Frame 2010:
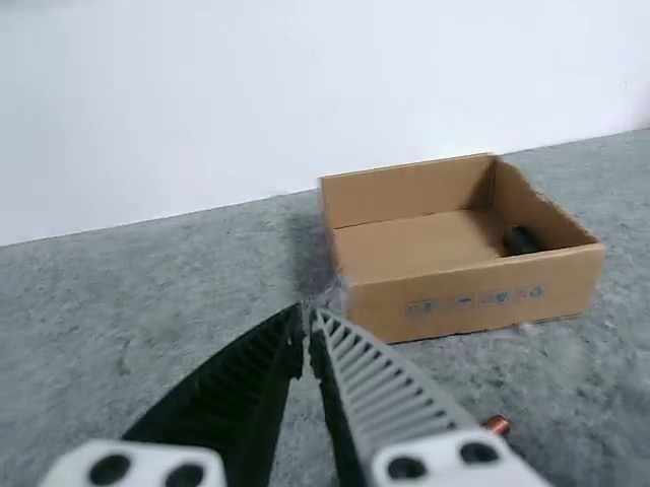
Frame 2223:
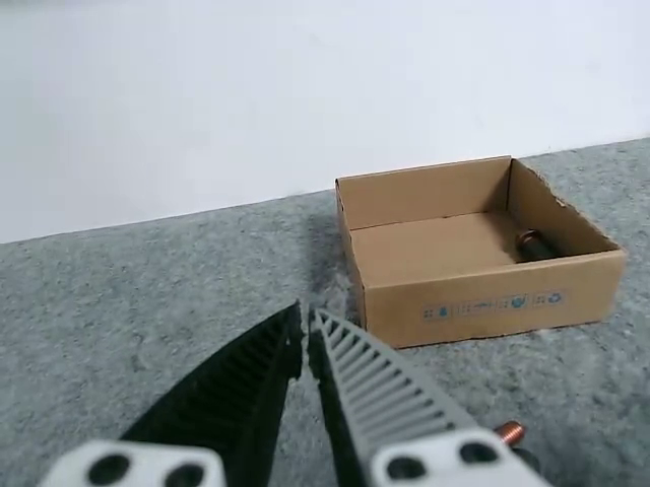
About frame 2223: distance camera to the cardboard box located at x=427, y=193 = 39.0 cm
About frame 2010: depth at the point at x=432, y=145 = 48.1 cm
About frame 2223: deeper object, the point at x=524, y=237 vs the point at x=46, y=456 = The point at x=524, y=237
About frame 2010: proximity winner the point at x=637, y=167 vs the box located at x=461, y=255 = The box located at x=461, y=255
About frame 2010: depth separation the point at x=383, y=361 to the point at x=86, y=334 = 21.9 cm
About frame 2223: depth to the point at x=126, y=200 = 45.2 cm
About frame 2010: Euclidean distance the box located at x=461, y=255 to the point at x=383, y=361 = 26.5 cm
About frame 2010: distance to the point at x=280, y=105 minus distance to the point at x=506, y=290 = 16.0 cm
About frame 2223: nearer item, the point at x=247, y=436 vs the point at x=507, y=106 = The point at x=247, y=436
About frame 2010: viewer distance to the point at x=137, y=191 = 44.6 cm
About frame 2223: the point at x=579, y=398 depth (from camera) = 24.2 cm
